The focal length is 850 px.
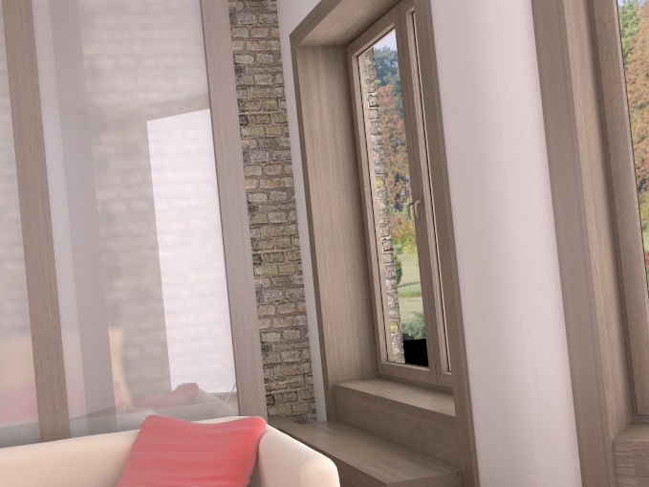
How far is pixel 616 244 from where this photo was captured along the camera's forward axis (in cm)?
358

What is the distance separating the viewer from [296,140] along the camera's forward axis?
6.00 meters

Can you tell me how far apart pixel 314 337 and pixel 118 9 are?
3.39 metres

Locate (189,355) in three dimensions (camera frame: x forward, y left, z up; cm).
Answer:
(301, 48, -40)

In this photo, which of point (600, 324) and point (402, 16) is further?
point (402, 16)

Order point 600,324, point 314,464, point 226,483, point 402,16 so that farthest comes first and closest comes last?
point 402,16
point 600,324
point 226,483
point 314,464

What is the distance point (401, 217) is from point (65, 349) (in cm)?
278

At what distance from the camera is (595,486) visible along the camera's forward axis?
10.7ft

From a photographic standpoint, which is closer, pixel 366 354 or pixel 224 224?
pixel 224 224

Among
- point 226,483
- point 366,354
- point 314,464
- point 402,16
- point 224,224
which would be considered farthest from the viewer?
point 366,354

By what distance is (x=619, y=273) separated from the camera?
358 cm

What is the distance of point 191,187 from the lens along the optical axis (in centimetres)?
305

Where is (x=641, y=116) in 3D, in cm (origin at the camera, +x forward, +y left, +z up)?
(353, -128, 51)

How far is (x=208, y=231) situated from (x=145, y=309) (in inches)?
14.3

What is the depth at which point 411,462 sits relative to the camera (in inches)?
166

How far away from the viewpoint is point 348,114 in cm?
585

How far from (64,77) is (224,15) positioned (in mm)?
627

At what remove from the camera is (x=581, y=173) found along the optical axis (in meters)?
3.26

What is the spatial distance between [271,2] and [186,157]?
346 cm

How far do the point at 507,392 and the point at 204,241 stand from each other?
1442 millimetres

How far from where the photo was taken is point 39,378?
282 centimetres

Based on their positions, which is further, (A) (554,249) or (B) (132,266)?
(A) (554,249)

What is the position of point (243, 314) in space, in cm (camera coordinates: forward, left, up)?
(307, 30, -26)
